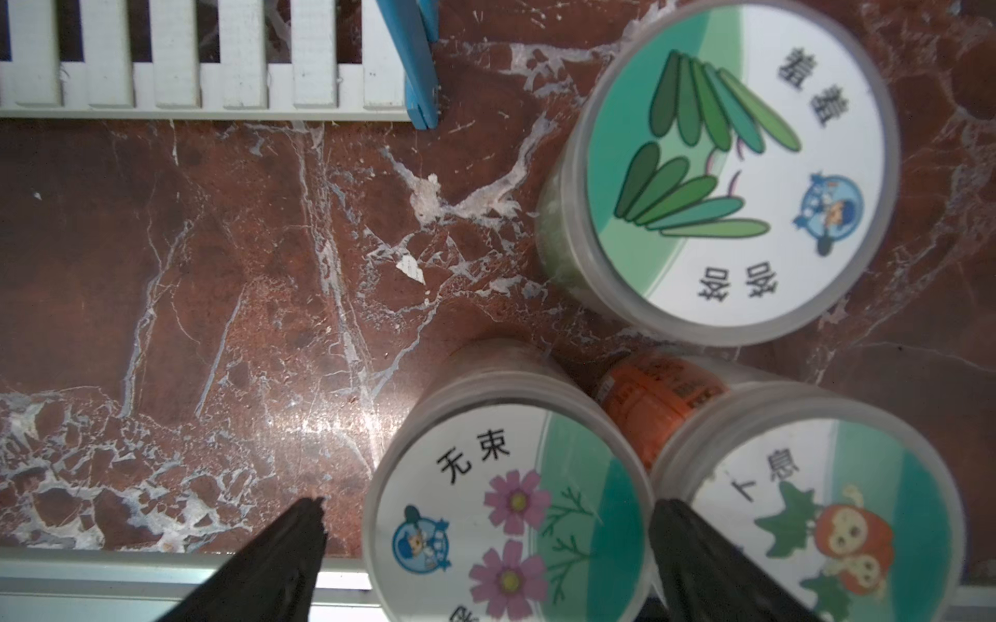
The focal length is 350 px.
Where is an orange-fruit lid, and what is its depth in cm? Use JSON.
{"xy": [808, 517], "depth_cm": 9.7}
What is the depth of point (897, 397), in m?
0.181
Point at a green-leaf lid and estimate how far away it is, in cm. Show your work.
Pixel: (738, 178)
Opposite edges: (587, 102), (879, 247)
Apparent span = sqrt((879 - 587)**2 + (247 - 102)**2) = 326 px
True span ~ 8.4 cm
Distance = focal length * true span / apparent span = 350 * 8.4 / 326 = 9.0 cm
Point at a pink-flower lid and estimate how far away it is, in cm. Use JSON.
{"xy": [506, 512], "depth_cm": 9.8}
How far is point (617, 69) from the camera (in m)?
0.090
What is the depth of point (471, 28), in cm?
16.9
